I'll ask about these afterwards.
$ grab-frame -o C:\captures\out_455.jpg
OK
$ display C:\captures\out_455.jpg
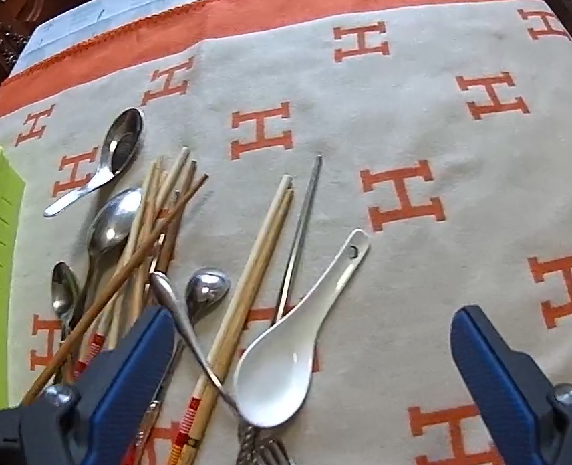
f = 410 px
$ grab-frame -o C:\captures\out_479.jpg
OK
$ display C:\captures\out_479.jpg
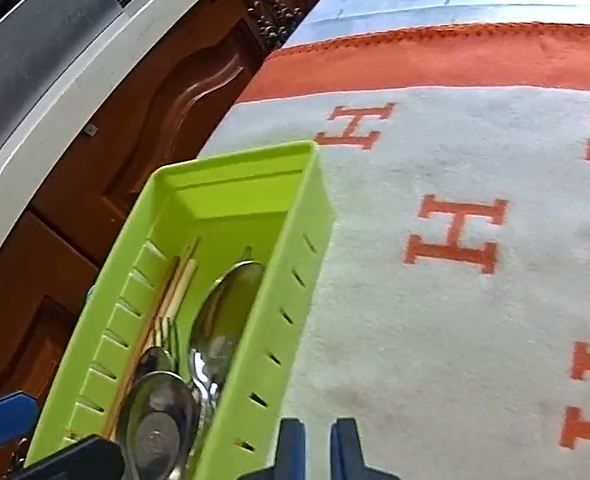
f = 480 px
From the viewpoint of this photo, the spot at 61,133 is 37.3 centimetres away.
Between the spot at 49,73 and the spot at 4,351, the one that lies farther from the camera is the spot at 49,73.
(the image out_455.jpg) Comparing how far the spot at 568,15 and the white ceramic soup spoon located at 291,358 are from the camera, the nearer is the white ceramic soup spoon located at 291,358.
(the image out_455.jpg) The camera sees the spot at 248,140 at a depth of 29.2 centimetres.
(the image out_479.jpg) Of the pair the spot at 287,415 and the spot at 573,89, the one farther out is the spot at 573,89.
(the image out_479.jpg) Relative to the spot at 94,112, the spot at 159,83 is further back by 6.5 centimetres.
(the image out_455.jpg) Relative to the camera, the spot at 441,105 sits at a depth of 26.6 centimetres.
